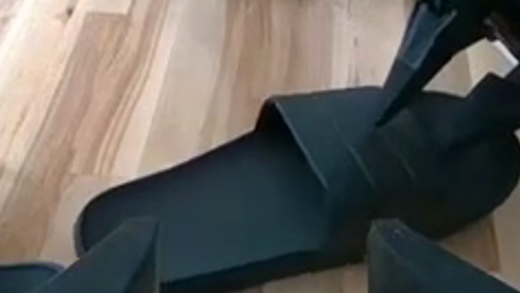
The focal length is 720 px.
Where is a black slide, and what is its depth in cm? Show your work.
Position in the image: (265, 205)
Edges: (275, 97), (316, 269)
Span in pixels = √((316 - 275)² + (269 - 97)²) = 177 px
Real span ≈ 10.0 cm
Distance from the camera = focal length · real span / span in pixels = 720 · 10.0 / 177 = 40.7 cm
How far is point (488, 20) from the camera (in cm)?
37.3
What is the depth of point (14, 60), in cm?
55.0
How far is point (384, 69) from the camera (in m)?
0.527
